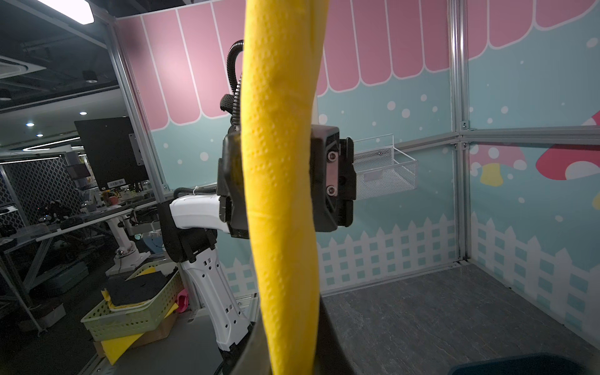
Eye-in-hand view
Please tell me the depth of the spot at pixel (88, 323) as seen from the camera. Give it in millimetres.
621 millimetres

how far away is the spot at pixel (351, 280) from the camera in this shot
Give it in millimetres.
808 millimetres

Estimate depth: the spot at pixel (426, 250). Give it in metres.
0.802 metres

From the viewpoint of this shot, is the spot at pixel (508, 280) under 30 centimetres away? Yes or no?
no

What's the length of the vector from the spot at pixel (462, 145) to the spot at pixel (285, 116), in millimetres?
868 millimetres

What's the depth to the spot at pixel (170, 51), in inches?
25.3 inches

